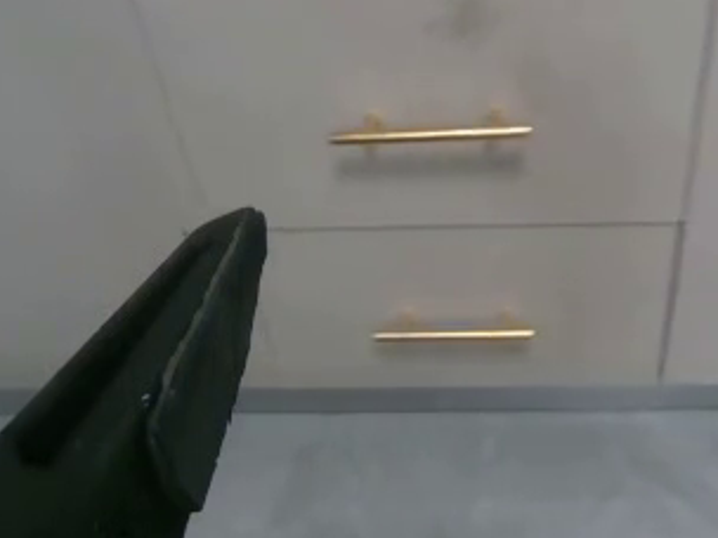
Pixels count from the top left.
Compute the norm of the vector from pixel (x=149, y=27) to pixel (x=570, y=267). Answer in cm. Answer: Around 40.7 centimetres, point to point.
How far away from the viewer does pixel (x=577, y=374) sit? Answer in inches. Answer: Approximately 32.7 inches.
